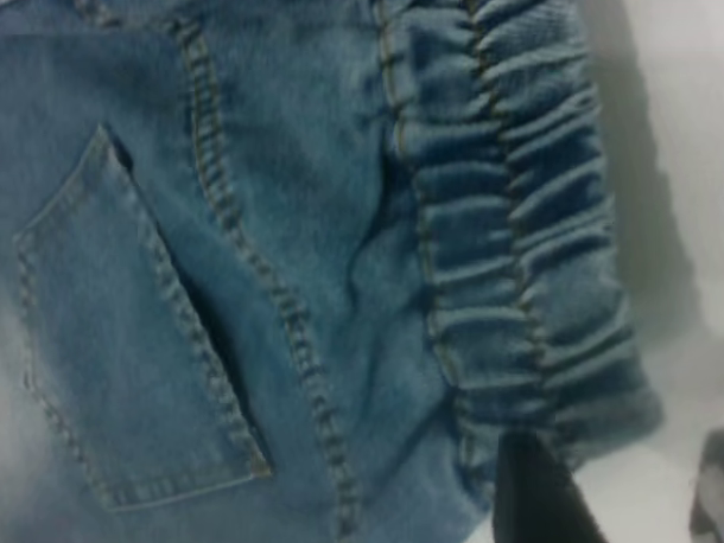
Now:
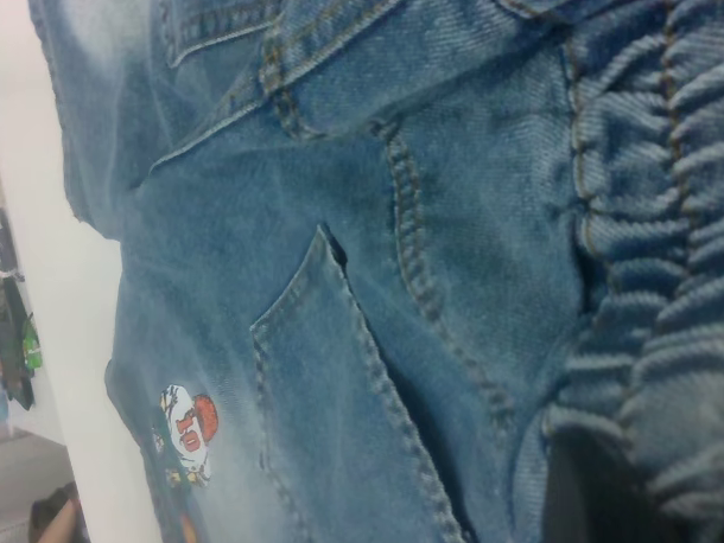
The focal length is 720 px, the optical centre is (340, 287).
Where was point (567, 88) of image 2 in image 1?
[372, 3]
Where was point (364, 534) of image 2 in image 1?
[144, 443]
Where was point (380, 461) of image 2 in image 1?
[165, 370]
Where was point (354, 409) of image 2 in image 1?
[137, 320]
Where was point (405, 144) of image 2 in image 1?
[205, 47]
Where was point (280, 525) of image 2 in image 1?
[46, 446]
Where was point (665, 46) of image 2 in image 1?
out of view
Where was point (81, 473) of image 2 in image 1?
out of view
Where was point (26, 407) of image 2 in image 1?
out of view
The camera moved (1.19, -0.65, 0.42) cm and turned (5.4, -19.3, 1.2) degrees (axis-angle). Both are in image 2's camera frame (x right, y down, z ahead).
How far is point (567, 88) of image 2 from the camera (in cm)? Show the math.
Same point in image 1: (372, 3)
Lens distortion: small
Corrected for the turn = (372, 3) rotated by (-5.4, 19.3, -1.2) degrees = (618, 59)
Parallax in x = 618 - 567 = 51 px
Pixels from centre = 618 - 340 = 278 px
Depth = (focal length * move right - pixels from centre * move ahead) / parallax = (720 * 1.19 - 278 * 0.42) / 51 = (856.8 - 116.76) / 51 = 740.04 / 51 = 14.5 cm
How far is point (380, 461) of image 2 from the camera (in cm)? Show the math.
Same point in image 1: (165, 370)
Lens distortion: small
Corrected for the turn = (165, 370) rotated by (-5.4, 19.3, -1.2) degrees = (413, 439)
Parallax in x = 413 - 380 = 33 px
Pixels from centre = 413 - 340 = 73 px
Depth = (focal length * move right - pixels from centre * move ahead) / parallax = (720 * 1.19 - 73 * 0.42) / 33 = (856.8 - 30.66) / 33 = 826.14 / 33 = 25.0 cm
